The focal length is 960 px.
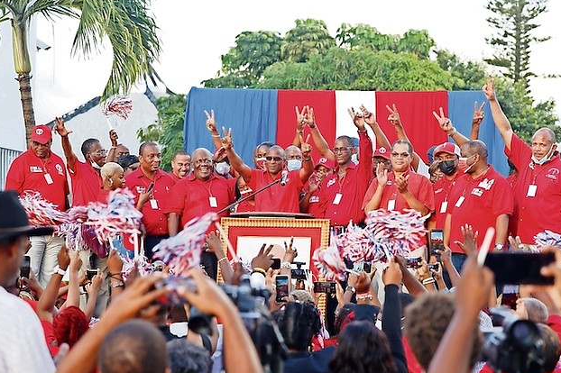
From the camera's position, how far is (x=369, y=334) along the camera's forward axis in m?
4.01

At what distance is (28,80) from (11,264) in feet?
39.4

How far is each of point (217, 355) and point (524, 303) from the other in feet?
5.81

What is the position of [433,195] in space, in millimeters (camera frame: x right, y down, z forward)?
(1730, 97, 10842)

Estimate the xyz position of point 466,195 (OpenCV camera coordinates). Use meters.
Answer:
(2.03, 0.10, 10.44)

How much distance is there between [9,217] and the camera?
141 inches

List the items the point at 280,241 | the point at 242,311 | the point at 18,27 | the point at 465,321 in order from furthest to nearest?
the point at 18,27, the point at 280,241, the point at 242,311, the point at 465,321

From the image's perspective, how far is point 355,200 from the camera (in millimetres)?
11346

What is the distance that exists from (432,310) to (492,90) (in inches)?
320

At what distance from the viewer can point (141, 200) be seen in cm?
868

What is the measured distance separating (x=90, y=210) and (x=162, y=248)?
247 cm

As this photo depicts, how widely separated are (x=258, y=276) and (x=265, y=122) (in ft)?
46.2

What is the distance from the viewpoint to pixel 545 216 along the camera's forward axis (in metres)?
10.4

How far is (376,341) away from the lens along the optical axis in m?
4.00

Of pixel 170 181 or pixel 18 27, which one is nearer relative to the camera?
pixel 170 181

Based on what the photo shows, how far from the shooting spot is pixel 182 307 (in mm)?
6481

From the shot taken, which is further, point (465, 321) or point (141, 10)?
point (141, 10)

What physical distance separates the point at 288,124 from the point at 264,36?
29.0 metres

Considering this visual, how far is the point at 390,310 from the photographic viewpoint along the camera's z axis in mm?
4507

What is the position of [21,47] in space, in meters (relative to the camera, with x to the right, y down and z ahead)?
(-4.10, -2.21, 15.15)

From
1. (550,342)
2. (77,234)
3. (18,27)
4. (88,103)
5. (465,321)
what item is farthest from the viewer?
(88,103)

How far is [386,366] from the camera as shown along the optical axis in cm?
398

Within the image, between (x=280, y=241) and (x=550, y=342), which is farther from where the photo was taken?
(x=280, y=241)
